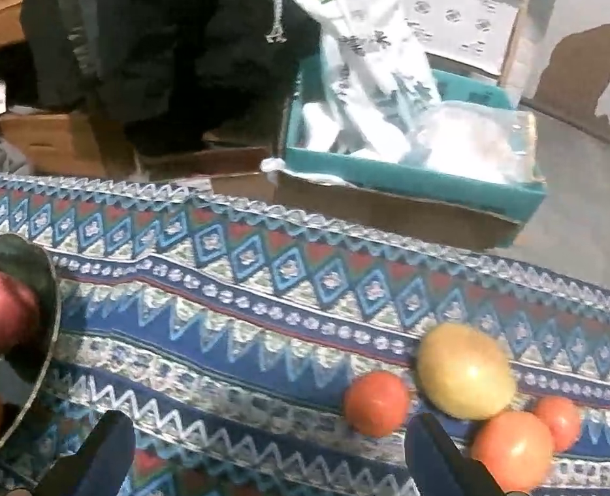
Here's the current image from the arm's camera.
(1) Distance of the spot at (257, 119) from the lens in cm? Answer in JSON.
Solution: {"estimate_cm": 85.6}
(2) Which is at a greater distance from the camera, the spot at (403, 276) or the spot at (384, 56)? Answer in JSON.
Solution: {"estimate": "spot at (384, 56)"}
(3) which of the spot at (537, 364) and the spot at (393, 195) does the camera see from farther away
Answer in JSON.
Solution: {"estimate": "spot at (393, 195)"}
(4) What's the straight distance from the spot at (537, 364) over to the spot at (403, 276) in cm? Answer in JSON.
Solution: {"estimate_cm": 14.9}
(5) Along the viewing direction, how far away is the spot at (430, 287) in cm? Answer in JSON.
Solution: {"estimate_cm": 32.8}
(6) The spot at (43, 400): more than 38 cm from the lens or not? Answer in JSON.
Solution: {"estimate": false}
